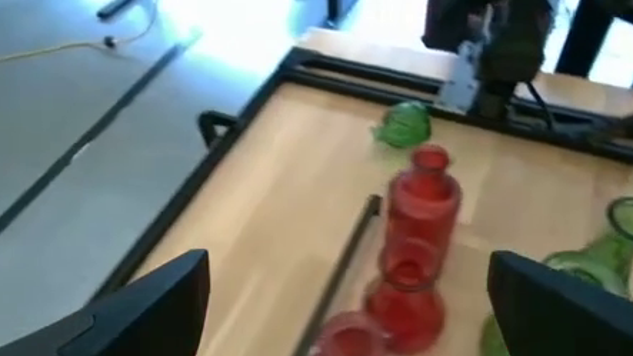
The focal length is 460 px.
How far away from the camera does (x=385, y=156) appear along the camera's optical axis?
28.43 inches

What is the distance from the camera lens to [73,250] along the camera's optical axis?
67.20 inches

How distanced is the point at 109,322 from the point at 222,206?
0.62m

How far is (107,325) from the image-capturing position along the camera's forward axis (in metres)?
0.07

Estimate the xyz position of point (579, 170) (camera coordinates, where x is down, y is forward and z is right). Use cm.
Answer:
(-1.0, 67.4, 37.9)

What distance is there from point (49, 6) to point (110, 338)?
3558 millimetres

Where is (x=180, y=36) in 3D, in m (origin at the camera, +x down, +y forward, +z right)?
(-0.803, 2.616, -0.772)

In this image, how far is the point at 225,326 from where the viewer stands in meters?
0.56

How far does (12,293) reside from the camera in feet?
5.28

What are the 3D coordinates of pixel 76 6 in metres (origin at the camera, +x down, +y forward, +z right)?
(-1.104, 2.938, -1.547)

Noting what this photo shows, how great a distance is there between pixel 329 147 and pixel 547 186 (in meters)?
0.32

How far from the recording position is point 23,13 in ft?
9.59

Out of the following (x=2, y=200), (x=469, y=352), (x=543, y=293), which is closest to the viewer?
(x=543, y=293)

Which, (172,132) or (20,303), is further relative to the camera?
(172,132)

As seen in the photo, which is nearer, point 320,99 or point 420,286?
point 420,286

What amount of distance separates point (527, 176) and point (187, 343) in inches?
26.37

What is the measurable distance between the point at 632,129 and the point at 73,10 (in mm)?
3162

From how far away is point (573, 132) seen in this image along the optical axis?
0.69 meters

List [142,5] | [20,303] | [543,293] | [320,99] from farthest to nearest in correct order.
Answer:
[142,5]
[20,303]
[320,99]
[543,293]

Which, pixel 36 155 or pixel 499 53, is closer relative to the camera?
pixel 499 53

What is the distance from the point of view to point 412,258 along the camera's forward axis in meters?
0.32

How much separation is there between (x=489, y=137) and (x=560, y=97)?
14.3 centimetres

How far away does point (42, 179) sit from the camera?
1.97 m
